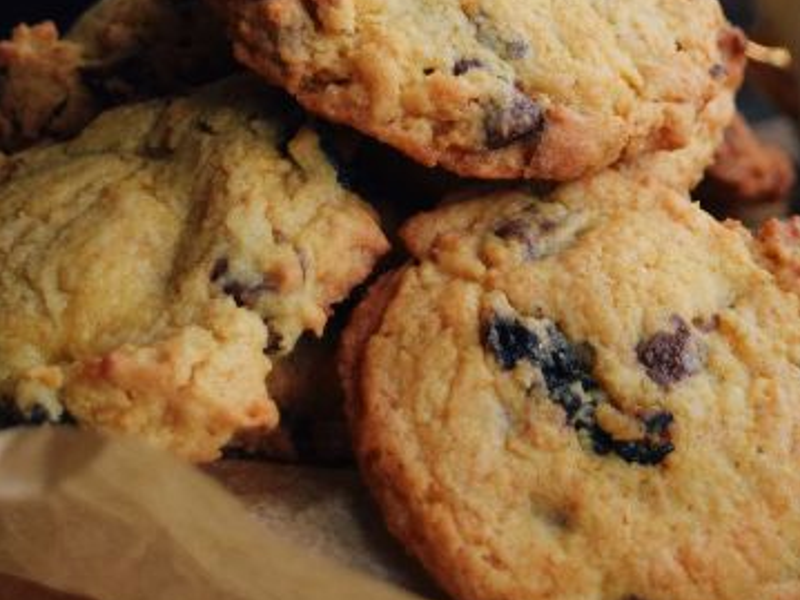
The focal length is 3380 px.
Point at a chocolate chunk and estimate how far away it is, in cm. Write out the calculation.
Location: (578, 389)
Edge pixels: (491, 315), (662, 460)
Span in pixels = √((662 - 491)² + (460 - 315)²) = 224 px
Actual span ≈ 3.2 cm
Depth = focal length · actual span / span in pixels = 3380 · 3.2 / 224 = 48.3 cm
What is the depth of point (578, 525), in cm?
46.2
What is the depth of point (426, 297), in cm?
48.0
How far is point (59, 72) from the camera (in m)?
0.533
